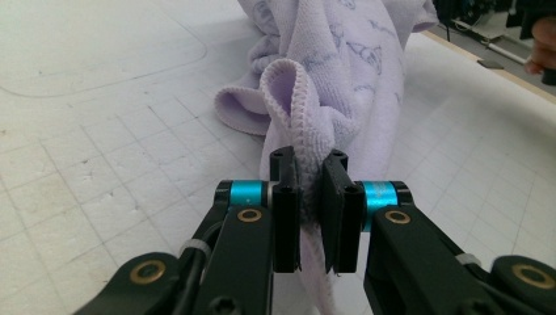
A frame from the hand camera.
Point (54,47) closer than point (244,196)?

no

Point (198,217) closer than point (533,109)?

yes

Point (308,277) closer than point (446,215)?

yes

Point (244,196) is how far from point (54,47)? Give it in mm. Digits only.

212

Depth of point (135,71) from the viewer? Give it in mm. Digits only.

204

